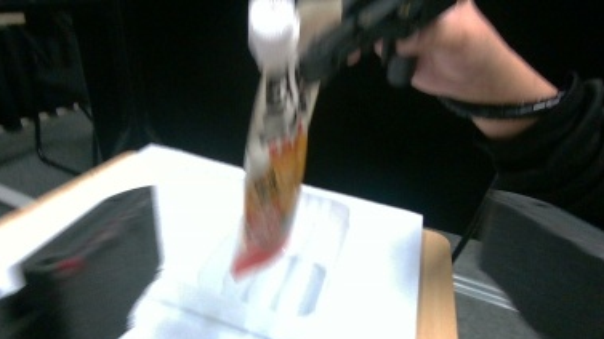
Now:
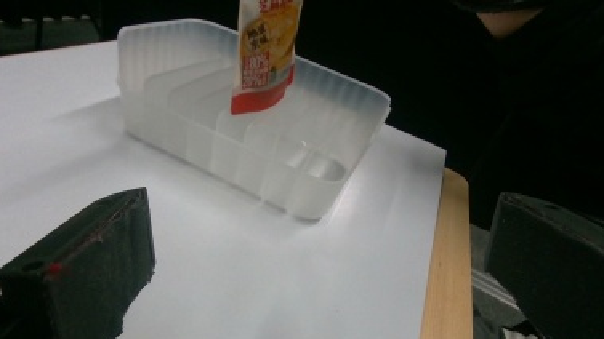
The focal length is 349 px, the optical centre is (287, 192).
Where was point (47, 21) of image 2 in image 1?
[43, 120]
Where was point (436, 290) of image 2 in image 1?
out of view
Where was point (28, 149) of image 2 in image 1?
hidden
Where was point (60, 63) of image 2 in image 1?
[55, 216]
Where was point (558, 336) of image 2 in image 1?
on the gripper
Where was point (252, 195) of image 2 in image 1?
[240, 328]
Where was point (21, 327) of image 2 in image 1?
on the gripper
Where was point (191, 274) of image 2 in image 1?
out of view
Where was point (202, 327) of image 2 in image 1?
out of view
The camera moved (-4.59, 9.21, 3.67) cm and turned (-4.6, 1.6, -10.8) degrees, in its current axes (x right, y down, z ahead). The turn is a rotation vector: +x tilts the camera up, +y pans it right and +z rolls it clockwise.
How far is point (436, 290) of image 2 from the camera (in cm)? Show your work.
Match in image 1: out of view, so can't triangulate
Estimated depth ≈ 29.7 cm
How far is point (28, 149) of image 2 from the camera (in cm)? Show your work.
Match in image 1: hidden, so can't triangulate
Estimated depth ≈ 28.3 cm
